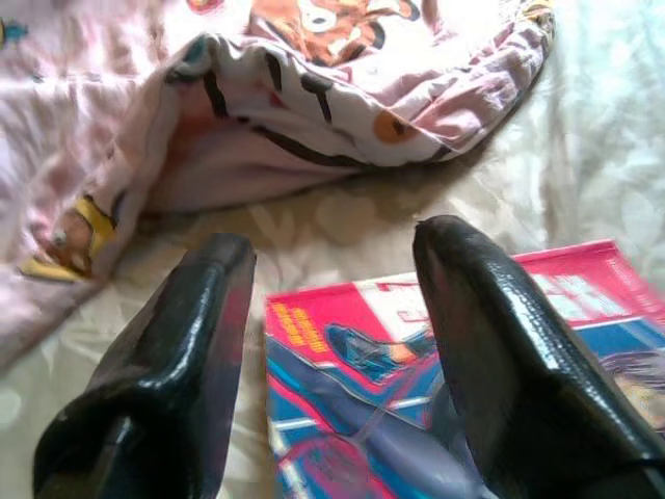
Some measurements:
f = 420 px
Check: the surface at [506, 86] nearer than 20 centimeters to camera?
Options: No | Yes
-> No
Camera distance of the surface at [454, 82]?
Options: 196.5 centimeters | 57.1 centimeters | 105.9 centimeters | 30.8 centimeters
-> 30.8 centimeters
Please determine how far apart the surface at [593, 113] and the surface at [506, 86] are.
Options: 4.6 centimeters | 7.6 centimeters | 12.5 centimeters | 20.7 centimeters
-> 7.6 centimeters
